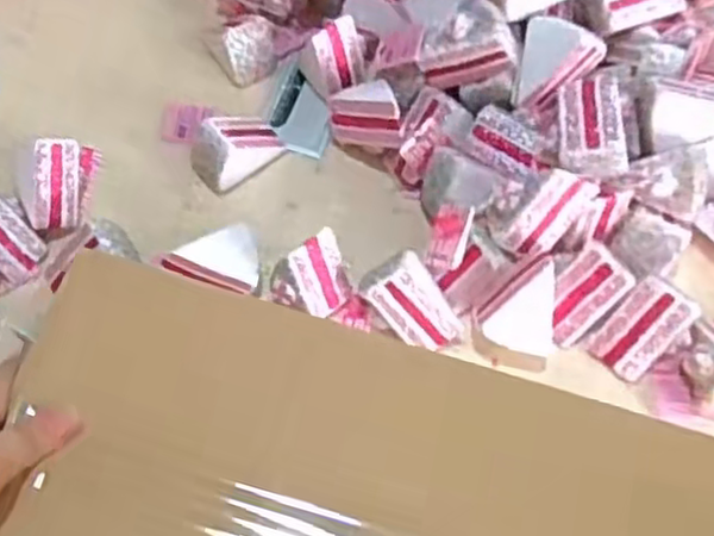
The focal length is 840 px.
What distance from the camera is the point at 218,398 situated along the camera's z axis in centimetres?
48.1

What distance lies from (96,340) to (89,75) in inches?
21.73

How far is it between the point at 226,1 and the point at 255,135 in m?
0.183

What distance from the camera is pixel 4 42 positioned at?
915 mm

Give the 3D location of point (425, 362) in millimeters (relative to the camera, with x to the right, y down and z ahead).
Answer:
(41, 58, 527)

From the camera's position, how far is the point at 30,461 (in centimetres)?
42.5

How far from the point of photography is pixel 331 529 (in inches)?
19.48

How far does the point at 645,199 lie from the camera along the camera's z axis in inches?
31.60

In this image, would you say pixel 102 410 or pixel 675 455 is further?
pixel 675 455

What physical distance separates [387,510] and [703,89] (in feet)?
1.786

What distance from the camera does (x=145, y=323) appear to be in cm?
45.9

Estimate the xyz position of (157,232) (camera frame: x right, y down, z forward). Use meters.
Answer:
(-0.199, -0.035, 0.823)

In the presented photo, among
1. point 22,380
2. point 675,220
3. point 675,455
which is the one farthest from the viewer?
point 675,220

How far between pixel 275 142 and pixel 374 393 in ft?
1.382

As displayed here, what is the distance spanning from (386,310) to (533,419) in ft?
0.876

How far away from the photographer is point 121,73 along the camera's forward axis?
917 mm

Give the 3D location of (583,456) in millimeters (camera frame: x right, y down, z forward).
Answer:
(128, 108, 509)

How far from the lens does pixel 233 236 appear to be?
75.5cm

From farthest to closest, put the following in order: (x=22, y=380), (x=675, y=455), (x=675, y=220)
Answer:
(x=675, y=220) > (x=675, y=455) > (x=22, y=380)

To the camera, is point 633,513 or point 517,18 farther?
point 517,18

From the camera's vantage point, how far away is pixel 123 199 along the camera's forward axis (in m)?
0.840

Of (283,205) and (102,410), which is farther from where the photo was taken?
(283,205)

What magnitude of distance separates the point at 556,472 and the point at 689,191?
384 millimetres
